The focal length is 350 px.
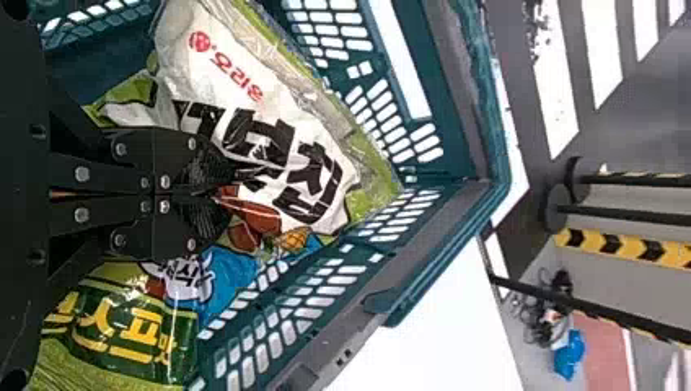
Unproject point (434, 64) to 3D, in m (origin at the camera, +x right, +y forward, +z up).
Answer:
(0.051, 0.202, 0.074)

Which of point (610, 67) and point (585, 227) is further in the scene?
point (610, 67)

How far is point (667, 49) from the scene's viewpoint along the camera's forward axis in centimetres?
345.3

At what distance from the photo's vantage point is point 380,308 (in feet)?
0.540

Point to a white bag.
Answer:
[277, 139]

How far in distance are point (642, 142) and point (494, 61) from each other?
8.336ft

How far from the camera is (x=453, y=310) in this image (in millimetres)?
465

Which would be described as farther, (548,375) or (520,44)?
(548,375)

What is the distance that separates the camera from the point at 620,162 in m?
2.967

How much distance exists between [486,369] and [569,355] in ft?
8.323

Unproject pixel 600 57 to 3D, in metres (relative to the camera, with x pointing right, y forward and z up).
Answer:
(1.846, 2.535, 0.988)

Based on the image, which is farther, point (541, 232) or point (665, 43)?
point (665, 43)

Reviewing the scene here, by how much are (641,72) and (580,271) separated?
204.5cm

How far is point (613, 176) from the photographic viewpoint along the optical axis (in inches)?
89.82

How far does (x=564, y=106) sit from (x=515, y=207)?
0.819 meters

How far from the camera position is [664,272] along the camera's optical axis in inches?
76.33

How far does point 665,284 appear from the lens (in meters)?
1.961

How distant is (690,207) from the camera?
2.243m
